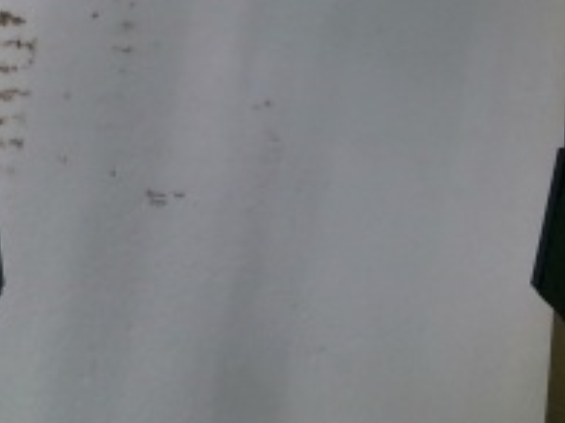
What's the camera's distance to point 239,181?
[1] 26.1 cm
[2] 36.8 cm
1

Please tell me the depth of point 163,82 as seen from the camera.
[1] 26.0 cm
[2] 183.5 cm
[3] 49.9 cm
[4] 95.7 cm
1

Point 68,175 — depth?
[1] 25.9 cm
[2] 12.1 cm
1

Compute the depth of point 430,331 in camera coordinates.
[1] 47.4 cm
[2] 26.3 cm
2

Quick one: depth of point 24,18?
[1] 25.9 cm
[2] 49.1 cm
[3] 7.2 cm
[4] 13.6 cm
1

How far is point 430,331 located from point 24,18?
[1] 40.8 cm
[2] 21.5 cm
2

